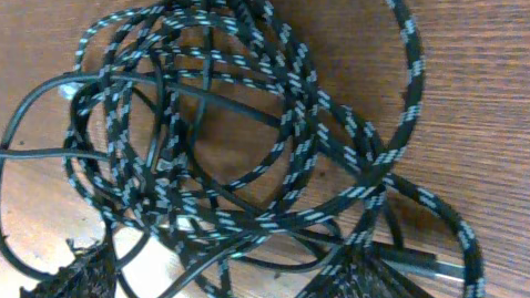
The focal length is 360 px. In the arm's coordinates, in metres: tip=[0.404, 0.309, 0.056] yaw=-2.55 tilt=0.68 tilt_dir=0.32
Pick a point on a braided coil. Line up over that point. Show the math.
Braided coil: at (238, 125)
Going straight down, the gripper lands at: (273, 236)
Offset right in the picture ≈ -0.048 m
Offset up in the picture ≈ 0.019 m
Picture right, in the arm's axes = (cos(yaw), sin(yaw)) = (cos(-2.55), sin(-2.55)) = (-0.830, -0.558)
Picture up, in the arm's axes = (-sin(yaw), cos(yaw)) = (0.558, -0.830)
Move = offset right × picture right + offset up × picture up = -0.048 × (-0.830, -0.558) + 0.019 × (0.558, -0.830) = (0.050, 0.011) m
Target = tip + move = (0.404, 0.309) + (0.050, 0.011) = (0.454, 0.320) m
Length of the move = √(0.050² + 0.011²) = 0.051 m
Already lined up (within 0.02 m)? 0.051 ≥ 0.02, so no
